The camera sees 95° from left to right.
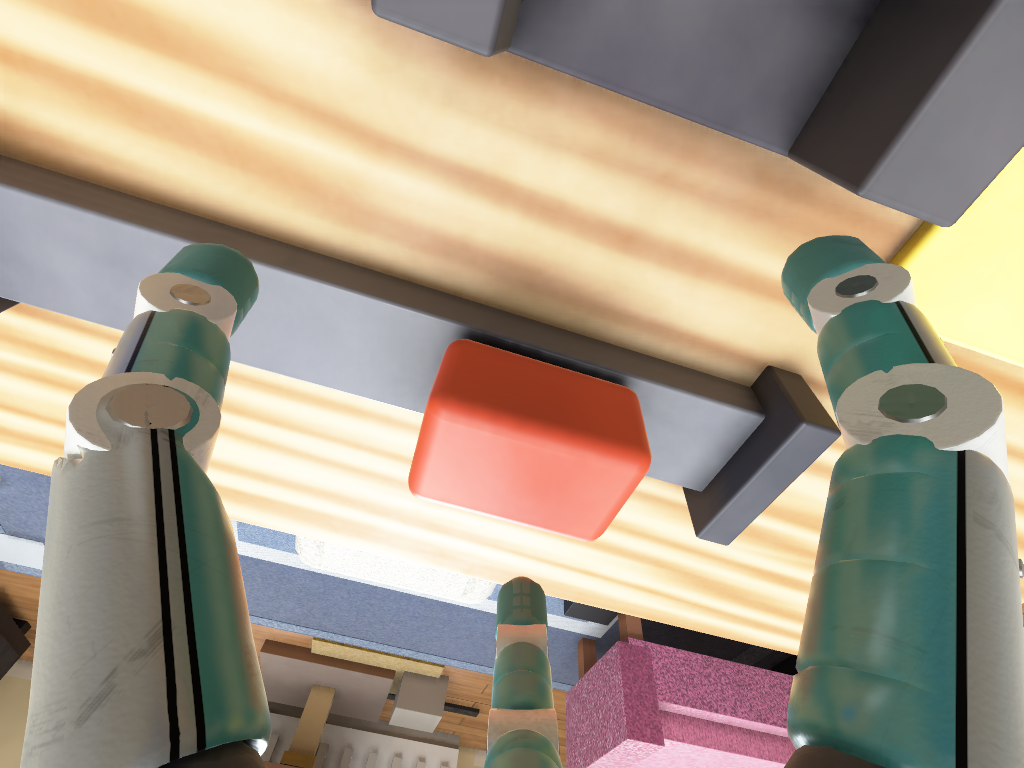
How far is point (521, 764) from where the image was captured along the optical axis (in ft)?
0.34

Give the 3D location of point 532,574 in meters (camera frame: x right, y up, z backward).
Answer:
(0.016, -0.149, -0.367)

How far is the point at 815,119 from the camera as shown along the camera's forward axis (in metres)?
0.15

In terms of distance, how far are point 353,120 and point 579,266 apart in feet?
0.36

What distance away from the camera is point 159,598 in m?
0.05

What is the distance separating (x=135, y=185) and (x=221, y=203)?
0.04 metres

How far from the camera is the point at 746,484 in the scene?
227 millimetres

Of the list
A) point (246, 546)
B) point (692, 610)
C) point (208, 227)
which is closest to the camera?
point (208, 227)

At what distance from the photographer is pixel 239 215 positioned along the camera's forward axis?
21.2 centimetres

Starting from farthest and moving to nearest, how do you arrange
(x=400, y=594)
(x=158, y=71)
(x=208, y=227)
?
1. (x=400, y=594)
2. (x=208, y=227)
3. (x=158, y=71)

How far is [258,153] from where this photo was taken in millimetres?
196

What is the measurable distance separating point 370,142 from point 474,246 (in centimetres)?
5.8

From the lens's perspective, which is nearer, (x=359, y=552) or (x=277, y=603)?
(x=359, y=552)

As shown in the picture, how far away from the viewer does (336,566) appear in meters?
1.17

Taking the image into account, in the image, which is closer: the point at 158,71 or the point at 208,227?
the point at 158,71

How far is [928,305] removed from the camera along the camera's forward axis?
202 millimetres

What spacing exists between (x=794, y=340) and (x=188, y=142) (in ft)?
0.94

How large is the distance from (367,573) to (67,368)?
1.03 m

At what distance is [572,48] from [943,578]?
165 mm

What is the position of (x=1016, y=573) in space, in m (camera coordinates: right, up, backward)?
(0.054, -0.020, -0.051)

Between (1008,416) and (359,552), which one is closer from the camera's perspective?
(1008,416)

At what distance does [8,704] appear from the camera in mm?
2584

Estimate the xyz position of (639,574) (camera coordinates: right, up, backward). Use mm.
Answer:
(97, -144, -356)
